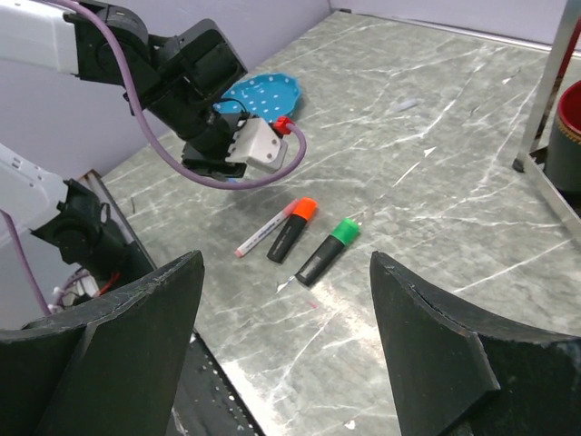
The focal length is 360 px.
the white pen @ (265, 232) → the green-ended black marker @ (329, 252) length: 11.1 cm
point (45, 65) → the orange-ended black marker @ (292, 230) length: 32.8 cm
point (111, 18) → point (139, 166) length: 43.5 cm
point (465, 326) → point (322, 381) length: 34.9 cm
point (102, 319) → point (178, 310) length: 4.2 cm
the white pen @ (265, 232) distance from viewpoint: 52.5 cm
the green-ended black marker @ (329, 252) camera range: 46.2 cm
